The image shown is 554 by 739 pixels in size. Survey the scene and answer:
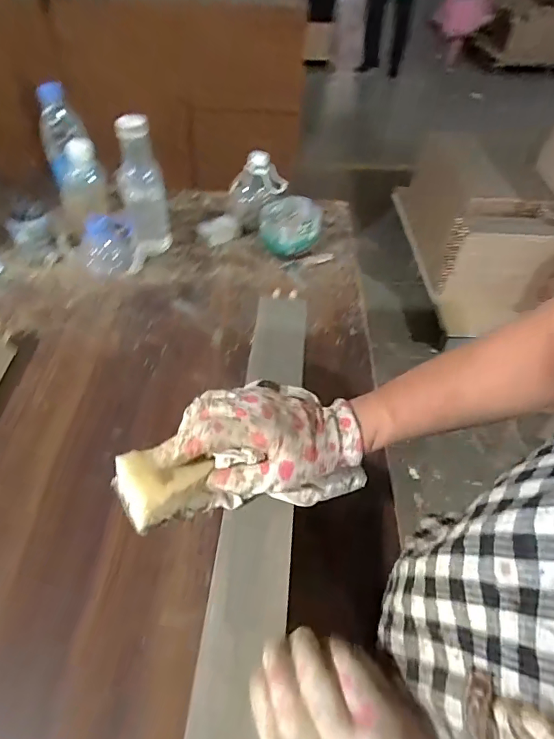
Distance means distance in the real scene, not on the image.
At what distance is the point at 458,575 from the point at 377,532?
229 mm

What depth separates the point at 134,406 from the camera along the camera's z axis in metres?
0.595

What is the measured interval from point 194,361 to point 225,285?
167mm

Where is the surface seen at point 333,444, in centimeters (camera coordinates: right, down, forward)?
(4.4, 5.8, 34.9)

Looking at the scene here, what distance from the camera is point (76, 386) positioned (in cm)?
59.2

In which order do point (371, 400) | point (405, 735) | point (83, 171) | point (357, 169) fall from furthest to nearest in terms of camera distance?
point (357, 169) → point (83, 171) → point (371, 400) → point (405, 735)

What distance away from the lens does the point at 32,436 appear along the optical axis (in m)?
0.548

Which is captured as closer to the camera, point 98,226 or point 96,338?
point 96,338

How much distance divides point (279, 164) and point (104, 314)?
6.319 feet

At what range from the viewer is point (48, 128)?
2.460 ft

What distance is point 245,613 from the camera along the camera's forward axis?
0.316 m

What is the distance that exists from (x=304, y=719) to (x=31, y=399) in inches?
19.20

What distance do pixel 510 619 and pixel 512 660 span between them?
17mm

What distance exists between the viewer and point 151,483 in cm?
31.1

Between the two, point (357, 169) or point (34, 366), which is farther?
point (357, 169)

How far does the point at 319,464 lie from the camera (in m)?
0.341

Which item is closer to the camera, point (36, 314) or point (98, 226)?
point (36, 314)

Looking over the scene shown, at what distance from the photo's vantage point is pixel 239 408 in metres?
0.335

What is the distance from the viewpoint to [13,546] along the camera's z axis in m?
0.465

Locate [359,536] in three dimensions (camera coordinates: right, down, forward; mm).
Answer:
(88, 179, 483)

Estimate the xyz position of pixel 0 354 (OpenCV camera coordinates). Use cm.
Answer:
(-36.0, -2.0, 58.6)

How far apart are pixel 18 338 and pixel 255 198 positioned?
47.3cm

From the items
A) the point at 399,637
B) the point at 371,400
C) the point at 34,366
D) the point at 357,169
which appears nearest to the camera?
the point at 399,637
